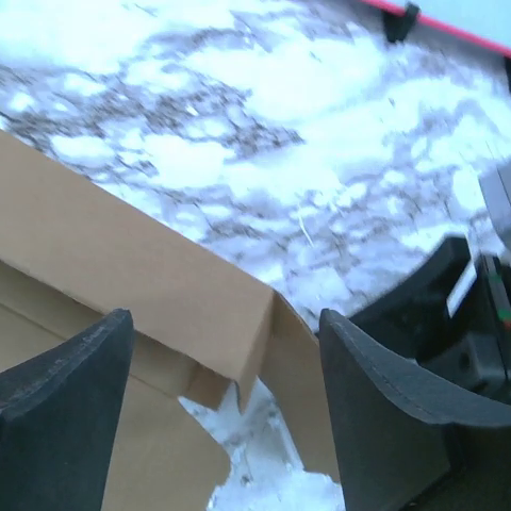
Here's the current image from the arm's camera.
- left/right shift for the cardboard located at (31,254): 7.8 centimetres to the left
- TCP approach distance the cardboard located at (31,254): 3.8 centimetres
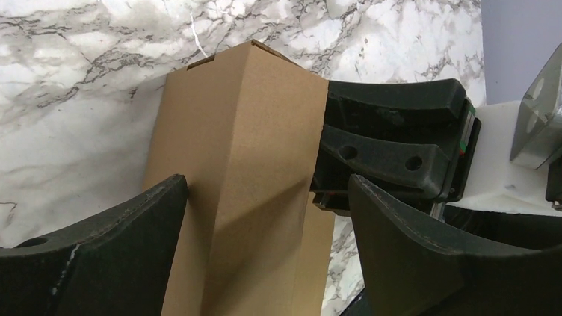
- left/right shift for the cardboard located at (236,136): 1.2 centimetres to the left
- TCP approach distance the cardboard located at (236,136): 0.7 centimetres
